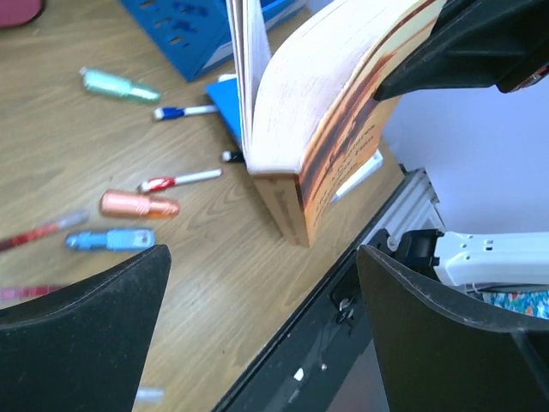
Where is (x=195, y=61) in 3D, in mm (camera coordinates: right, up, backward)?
(-107, 194, -437)

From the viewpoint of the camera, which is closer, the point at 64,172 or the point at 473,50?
the point at 473,50

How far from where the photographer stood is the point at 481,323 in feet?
0.210

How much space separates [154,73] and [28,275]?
0.284m

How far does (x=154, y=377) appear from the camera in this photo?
0.360 metres

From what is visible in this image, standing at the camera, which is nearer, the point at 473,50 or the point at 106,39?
the point at 473,50

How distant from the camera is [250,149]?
0.399 feet

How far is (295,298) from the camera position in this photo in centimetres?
49.4

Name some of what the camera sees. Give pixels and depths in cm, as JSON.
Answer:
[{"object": "orange paperback", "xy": [326, 129], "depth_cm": 12.8}]

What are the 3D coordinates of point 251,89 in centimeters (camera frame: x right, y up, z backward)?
(-1.0, 4.6, -12.9)

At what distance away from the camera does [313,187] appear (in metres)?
0.154

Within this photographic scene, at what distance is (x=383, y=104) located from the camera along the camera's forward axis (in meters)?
0.206

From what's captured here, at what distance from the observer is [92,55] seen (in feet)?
1.307

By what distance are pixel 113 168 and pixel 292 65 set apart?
1.054 ft

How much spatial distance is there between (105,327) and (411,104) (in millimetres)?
744

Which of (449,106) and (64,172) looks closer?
(64,172)

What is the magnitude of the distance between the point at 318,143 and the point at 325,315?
0.438 metres

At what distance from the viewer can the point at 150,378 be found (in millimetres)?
357
